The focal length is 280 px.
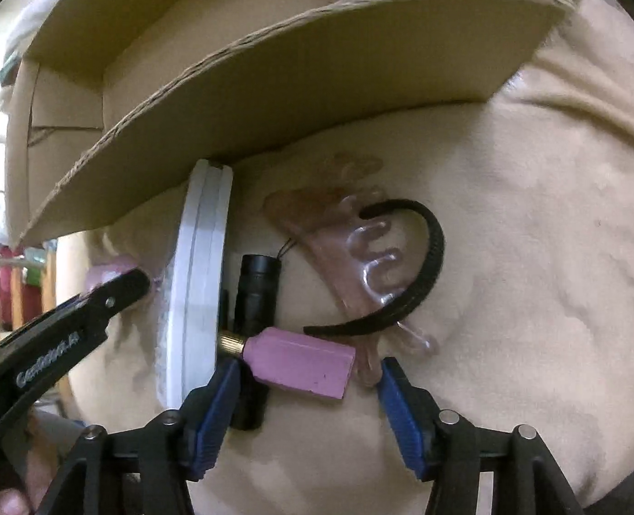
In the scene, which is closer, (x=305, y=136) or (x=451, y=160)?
(x=451, y=160)

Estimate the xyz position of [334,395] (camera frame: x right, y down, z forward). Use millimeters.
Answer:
(7, 51, 95)

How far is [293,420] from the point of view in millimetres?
117

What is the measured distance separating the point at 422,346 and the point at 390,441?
0.150 ft

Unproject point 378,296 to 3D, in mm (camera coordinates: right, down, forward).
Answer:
(25, 15, 111)

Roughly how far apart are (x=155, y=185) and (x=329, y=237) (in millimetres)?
103

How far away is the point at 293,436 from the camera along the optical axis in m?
0.115

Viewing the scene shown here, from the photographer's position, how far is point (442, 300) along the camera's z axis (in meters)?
0.102

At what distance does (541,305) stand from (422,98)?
0.322ft

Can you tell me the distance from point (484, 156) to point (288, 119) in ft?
0.274

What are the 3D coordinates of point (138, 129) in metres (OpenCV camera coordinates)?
(-0.053, -0.041, 0.066)

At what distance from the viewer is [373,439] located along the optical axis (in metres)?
0.103

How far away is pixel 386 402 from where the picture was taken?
0.090 meters

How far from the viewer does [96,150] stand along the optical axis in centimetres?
6.5

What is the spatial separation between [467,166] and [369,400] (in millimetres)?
109

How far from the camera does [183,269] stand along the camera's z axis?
104 mm

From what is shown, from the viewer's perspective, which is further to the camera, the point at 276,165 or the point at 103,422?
the point at 103,422

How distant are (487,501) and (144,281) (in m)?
0.218

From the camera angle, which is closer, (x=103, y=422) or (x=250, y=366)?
(x=250, y=366)

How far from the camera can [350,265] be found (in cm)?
11.6

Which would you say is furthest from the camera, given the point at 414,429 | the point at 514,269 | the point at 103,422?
the point at 103,422

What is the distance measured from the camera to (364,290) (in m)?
0.113

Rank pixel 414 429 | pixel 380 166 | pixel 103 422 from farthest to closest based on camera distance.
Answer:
pixel 103 422 → pixel 380 166 → pixel 414 429
